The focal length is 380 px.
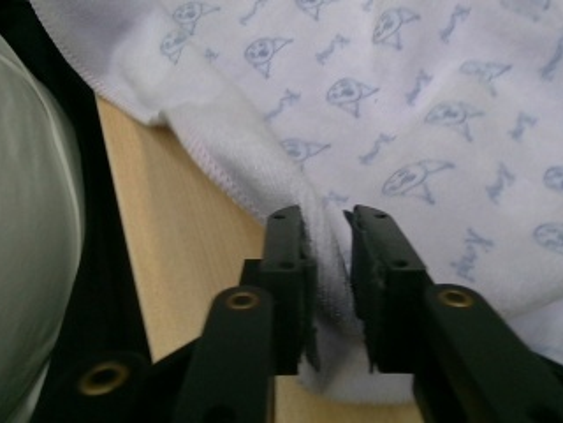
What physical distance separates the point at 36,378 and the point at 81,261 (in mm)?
76

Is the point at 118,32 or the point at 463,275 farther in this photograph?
the point at 118,32

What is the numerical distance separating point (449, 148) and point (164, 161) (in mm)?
145

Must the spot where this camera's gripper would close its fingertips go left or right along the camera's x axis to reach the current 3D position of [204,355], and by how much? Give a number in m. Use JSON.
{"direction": "left", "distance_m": 0.025}

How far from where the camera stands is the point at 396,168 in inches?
7.13

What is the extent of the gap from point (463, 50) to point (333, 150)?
0.09 meters

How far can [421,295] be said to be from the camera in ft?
0.25

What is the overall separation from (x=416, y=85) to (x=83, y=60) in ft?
0.59

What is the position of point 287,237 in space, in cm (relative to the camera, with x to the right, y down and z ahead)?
(0.2, 0.6, 9.4)

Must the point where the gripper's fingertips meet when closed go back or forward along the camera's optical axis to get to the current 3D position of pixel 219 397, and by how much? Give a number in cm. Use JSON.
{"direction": "back", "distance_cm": 6.0}

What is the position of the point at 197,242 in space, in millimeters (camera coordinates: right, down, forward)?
(-40, 15, 184)

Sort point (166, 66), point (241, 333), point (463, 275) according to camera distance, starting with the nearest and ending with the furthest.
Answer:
point (241, 333)
point (463, 275)
point (166, 66)

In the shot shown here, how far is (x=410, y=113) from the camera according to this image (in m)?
0.20

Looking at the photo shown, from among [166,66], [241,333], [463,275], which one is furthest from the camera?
[166,66]

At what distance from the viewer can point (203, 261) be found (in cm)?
18.0

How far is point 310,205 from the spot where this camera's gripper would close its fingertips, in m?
0.03

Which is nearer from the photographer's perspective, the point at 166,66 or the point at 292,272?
the point at 292,272

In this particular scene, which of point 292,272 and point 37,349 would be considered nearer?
point 292,272

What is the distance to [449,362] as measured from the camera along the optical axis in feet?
0.20

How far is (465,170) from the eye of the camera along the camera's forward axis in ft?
0.58

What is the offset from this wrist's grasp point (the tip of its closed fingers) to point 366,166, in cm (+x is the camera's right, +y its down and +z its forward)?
(2.9, -2.8, 7.3)

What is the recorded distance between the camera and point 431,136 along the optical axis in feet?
0.61

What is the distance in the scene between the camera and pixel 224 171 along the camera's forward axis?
0.17 m

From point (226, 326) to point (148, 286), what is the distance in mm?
123

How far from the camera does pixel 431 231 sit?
0.544ft

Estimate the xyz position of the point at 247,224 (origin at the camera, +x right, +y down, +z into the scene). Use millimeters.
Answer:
(-16, 6, 186)

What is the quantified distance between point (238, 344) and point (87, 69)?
0.675 ft
